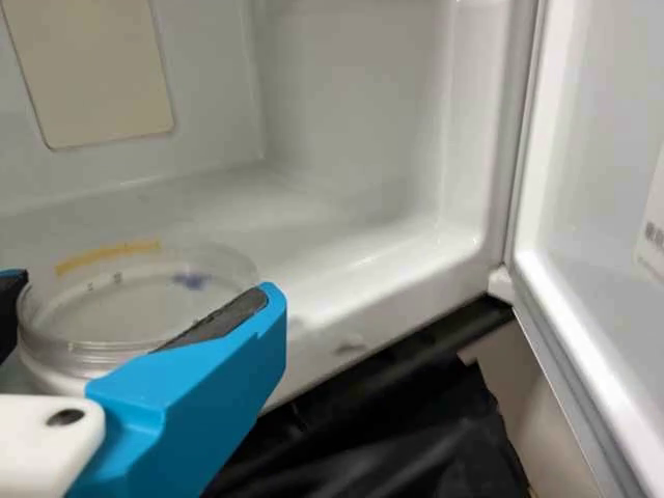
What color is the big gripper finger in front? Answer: The gripper finger is bright blue with a dark pad.
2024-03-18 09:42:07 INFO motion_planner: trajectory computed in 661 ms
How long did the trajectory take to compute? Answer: 661 ms
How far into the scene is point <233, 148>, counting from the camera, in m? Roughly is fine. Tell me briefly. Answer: Depth: 0.43 m.
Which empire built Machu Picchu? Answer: Machu Picchu was built by the Inca Empire.
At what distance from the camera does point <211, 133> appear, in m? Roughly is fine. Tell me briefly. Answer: 0.42 m from the camera.
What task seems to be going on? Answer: Moving a dish into or out of a chamber
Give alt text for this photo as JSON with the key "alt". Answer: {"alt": "A gripper holds a clear round dish in front of an open white chamber."}
